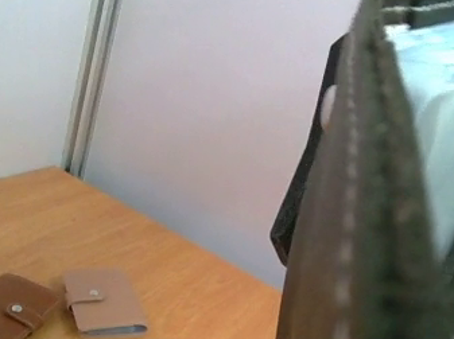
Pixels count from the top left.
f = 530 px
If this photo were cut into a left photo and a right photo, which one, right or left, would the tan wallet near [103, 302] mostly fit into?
left
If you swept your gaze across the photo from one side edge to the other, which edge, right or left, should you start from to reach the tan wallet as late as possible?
right
